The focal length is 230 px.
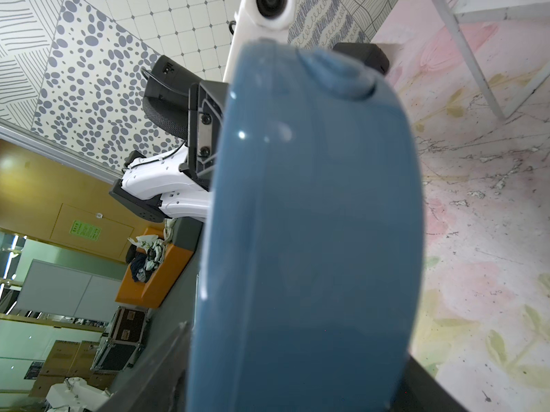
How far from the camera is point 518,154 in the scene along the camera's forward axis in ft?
0.868

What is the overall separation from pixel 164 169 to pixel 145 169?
50 mm

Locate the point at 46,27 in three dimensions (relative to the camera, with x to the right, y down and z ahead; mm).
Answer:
(-473, -345, 471)

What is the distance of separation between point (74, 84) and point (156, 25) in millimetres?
232

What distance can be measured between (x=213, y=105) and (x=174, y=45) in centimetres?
52.5

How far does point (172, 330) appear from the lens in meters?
3.207

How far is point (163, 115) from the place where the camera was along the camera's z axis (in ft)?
0.780

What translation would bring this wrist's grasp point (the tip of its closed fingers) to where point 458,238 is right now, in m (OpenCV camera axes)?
(0.224, -0.012, 0.188)

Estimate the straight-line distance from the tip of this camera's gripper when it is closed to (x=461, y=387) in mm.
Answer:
265

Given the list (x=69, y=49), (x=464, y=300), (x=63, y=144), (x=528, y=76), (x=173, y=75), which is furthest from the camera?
(x=63, y=144)

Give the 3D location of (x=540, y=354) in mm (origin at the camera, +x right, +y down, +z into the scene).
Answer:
(233, 122, 205)

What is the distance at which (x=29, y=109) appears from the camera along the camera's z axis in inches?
21.15

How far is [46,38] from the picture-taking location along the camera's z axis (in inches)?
18.90

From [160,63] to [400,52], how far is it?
1.595ft

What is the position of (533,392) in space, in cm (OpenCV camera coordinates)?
(22.2, 15.0, 20.2)

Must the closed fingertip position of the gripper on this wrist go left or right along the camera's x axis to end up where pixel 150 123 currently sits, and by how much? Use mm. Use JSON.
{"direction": "left", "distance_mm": 331}

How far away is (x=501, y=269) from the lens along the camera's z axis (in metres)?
0.244

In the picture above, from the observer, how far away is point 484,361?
23.1cm

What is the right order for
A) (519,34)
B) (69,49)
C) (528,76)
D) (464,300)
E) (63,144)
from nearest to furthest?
(464,300), (528,76), (519,34), (69,49), (63,144)

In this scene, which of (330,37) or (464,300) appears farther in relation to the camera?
(330,37)

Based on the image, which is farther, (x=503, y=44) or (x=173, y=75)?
(x=503, y=44)

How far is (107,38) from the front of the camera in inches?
19.75

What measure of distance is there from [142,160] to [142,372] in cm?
37.7

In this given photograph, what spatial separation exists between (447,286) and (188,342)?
1.009 ft

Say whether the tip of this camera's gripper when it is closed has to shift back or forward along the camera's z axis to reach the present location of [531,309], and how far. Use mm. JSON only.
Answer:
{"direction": "forward", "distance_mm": 122}

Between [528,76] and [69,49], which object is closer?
[528,76]

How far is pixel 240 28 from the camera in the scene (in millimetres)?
160
